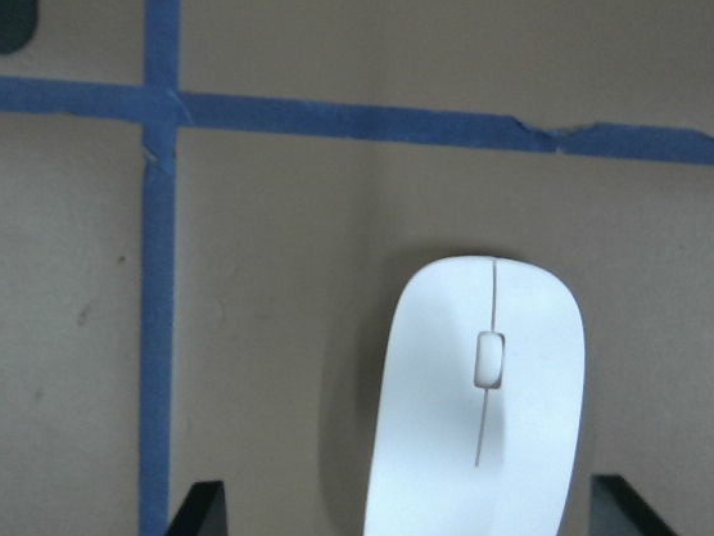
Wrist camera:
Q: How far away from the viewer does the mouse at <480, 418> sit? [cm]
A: The image puts the mouse at <480, 418> at a depth of 17.4 cm.
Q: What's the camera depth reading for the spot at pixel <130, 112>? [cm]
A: The spot at pixel <130, 112> sits 17.1 cm from the camera.
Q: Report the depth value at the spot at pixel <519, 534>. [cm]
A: The distance between the lens and the spot at pixel <519, 534> is 18.0 cm.
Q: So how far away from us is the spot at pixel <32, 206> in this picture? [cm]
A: The distance from the camera to the spot at pixel <32, 206> is 17.6 cm.
